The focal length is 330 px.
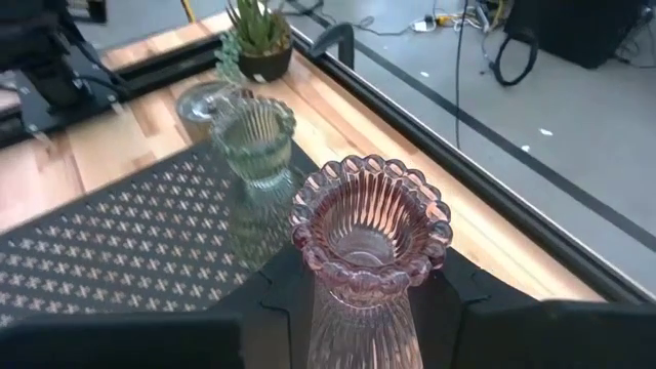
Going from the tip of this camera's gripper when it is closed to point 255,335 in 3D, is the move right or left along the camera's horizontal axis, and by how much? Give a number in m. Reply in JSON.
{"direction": "left", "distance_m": 0.019}

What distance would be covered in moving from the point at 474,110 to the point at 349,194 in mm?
1873

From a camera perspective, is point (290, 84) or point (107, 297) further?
point (290, 84)

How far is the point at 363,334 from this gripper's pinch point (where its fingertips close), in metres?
0.033

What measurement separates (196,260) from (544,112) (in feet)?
6.557

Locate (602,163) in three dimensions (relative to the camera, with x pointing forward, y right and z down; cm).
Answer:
(150.8, 127.2, -10.6)

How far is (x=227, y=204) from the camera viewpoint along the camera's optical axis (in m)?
0.233

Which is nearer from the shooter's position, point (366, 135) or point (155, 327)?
point (155, 327)

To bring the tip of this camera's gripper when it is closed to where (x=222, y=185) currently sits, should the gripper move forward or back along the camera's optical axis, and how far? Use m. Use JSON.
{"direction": "forward", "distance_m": 0.137}

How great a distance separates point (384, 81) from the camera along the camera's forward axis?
193.8cm

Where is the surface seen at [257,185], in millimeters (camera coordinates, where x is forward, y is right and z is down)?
(167, -34, -1)

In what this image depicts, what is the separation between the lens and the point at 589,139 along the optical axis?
1.595m

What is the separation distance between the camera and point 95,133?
485 mm

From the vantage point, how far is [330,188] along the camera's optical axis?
9.2 centimetres

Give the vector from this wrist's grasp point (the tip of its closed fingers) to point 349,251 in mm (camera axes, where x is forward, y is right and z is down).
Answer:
(-9, -3, 1)

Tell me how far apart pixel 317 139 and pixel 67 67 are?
36.7cm

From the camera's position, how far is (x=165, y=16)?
248.7cm

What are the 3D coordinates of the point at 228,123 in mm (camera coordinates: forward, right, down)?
(150, -44, -28)

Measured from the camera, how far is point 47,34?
1.344ft

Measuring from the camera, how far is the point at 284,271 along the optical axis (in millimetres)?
74

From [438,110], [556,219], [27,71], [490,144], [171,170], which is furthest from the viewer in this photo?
[438,110]

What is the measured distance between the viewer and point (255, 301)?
0.199ft

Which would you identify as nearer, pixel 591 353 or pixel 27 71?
pixel 591 353

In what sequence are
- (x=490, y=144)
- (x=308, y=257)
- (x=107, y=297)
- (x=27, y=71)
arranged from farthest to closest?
(x=490, y=144)
(x=27, y=71)
(x=107, y=297)
(x=308, y=257)

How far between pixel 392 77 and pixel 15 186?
183.9 centimetres

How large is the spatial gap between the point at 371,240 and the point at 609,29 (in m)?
2.429

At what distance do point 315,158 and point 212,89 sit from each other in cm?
15.2
